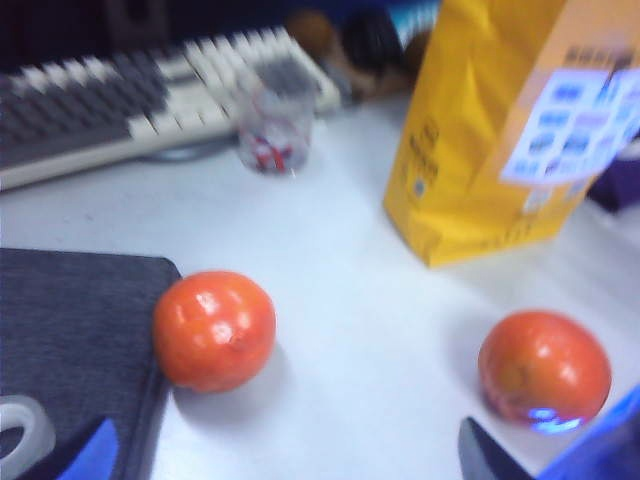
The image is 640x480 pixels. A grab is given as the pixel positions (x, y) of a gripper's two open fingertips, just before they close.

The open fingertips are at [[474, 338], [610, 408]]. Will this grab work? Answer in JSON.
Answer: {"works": true}

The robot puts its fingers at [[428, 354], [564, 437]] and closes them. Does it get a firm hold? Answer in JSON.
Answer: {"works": false, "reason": "slips"}

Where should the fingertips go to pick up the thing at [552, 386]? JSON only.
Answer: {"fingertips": [[481, 324], [607, 424]]}

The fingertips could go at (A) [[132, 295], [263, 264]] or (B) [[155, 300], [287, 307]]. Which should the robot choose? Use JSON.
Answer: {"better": "B", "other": "slips"}

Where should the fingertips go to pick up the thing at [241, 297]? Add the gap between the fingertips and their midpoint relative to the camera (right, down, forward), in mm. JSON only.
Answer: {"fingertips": [[139, 346], [286, 321]], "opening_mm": 90, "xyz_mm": [-71, 58, 286]}

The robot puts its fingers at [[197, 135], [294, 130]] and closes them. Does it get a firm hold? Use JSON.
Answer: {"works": false, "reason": "finger_hits_object"}

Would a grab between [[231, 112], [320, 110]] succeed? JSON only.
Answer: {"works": true}

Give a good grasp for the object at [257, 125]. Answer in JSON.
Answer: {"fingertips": [[228, 111], [319, 121]]}

